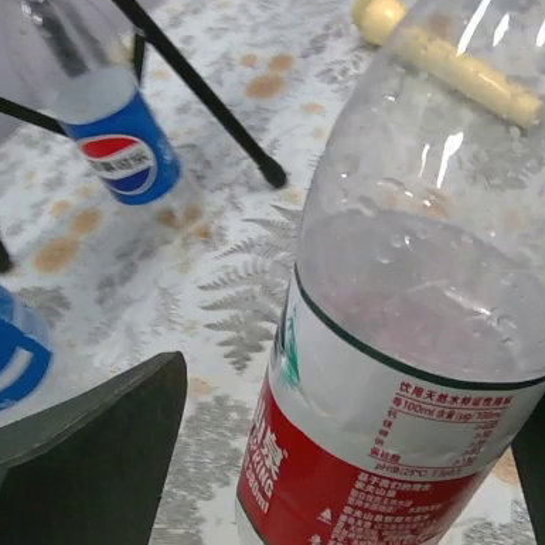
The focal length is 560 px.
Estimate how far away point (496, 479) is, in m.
0.329
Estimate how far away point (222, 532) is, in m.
0.336
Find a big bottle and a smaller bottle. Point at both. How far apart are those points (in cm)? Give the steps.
Big bottle: pixel (474, 203), depth ≈ 7.9 cm
Smaller bottle: pixel (68, 54), depth ≈ 31.7 cm
Gap in the image plane ≈ 22.1 cm
Depth gap = 31.7 − 7.9 = 23.8 cm
Straight-line distance = √(gap in the image plane² + depth gap²) = √(22.1² + 23.8²) = 32.5 cm
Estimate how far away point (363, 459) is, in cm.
10.0
